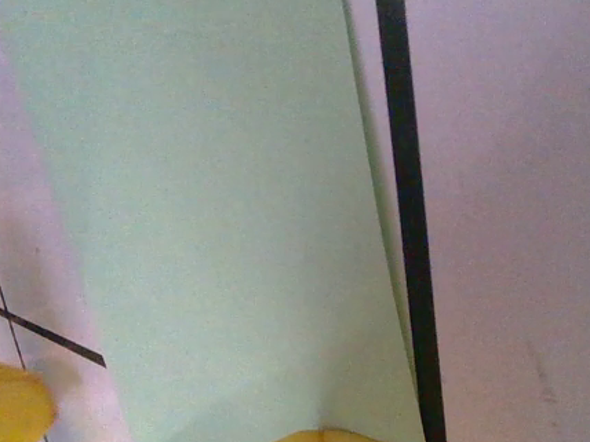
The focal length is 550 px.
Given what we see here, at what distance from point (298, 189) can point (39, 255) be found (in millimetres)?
117

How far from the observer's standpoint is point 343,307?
0.249ft

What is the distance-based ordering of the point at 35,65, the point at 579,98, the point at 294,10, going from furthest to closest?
the point at 35,65, the point at 294,10, the point at 579,98

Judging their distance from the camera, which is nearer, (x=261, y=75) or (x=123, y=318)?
(x=261, y=75)

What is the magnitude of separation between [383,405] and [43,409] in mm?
131

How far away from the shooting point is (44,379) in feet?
0.65

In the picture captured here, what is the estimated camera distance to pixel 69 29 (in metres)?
0.11

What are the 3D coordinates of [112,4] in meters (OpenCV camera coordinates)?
(-0.032, -0.038, 0.099)

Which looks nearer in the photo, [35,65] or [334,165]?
[334,165]

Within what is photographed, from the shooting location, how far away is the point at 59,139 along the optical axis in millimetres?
130

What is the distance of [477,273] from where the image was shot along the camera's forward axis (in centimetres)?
5.9

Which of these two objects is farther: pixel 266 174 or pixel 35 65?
pixel 35 65

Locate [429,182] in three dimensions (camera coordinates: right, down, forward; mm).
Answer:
(15, -4, 61)

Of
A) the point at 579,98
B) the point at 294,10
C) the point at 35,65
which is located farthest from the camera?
the point at 35,65

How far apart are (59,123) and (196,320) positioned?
58mm

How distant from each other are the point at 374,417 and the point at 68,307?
0.370ft

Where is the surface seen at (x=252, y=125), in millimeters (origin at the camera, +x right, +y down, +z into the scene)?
(-6, -14, 80)

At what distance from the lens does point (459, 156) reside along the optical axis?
57 mm

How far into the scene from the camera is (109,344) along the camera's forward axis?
0.469 feet

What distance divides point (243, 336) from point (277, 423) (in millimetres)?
17

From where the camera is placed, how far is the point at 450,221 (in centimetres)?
6.0

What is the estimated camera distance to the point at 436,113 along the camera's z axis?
5.8 cm

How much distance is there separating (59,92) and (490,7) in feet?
0.33
